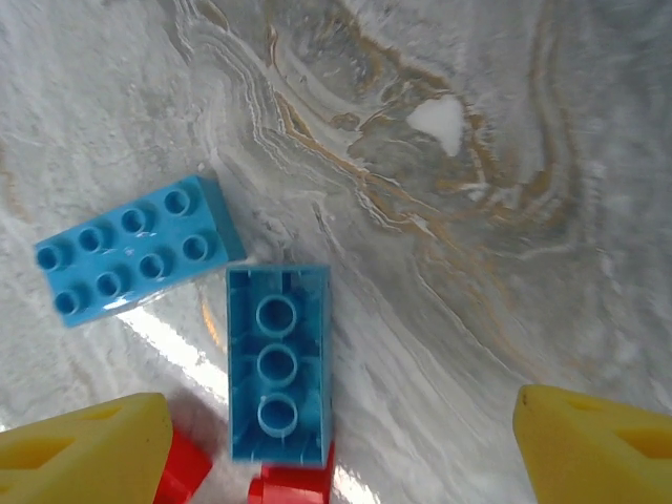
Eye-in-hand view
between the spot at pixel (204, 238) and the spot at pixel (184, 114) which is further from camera The spot at pixel (184, 114) is the farther one.
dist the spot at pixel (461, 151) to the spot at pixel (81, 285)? roughly 5.5 inches
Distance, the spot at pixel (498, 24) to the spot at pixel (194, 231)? Approximately 5.0 inches.
